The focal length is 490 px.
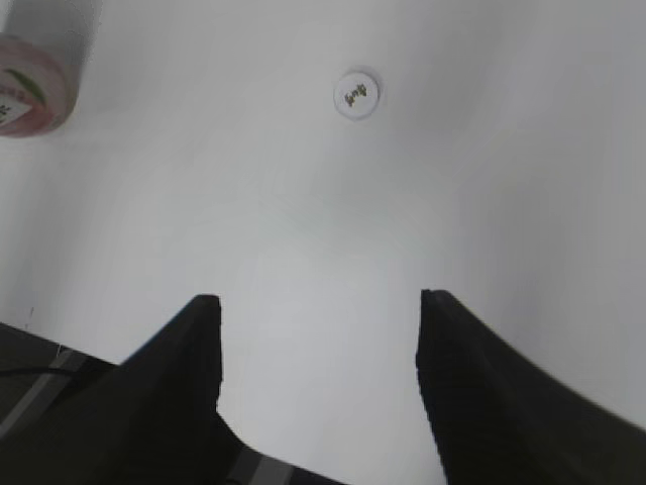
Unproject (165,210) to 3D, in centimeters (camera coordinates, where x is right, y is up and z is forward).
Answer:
(-10.9, 0.9, 33.8)

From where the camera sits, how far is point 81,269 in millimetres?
345

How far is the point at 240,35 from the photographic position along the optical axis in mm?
325

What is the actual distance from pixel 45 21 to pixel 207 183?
0.15 meters

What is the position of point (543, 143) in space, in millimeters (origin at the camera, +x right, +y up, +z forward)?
(138, 51, 316)

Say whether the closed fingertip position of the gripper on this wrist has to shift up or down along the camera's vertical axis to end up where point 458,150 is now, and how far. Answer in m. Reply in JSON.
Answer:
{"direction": "up", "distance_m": 0.073}

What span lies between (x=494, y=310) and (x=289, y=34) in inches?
8.82

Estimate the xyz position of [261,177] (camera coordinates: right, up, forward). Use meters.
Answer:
(-0.042, 0.031, 0.332)

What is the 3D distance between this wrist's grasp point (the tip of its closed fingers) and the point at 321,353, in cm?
22.6

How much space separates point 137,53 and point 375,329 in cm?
24.3

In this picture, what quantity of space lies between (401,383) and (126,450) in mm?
291

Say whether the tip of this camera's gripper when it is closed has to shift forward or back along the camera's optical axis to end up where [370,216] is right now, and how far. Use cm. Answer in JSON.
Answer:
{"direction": "forward", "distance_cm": 20.8}

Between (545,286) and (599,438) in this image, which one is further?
(545,286)

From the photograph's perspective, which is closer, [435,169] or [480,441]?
[480,441]

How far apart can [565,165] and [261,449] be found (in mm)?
277

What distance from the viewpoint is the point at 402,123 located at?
322 millimetres

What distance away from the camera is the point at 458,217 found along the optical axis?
1.063 feet

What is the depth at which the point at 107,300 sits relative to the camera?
0.35 meters

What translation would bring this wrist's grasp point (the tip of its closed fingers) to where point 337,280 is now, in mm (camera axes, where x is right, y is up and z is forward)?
(10, -12, 212)

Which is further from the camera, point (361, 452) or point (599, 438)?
point (361, 452)

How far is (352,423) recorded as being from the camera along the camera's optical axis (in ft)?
1.12

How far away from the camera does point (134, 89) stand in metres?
0.33

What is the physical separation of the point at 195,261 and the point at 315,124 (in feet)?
0.40

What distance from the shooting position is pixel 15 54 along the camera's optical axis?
28.5cm

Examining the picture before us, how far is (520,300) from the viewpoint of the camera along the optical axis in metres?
0.33
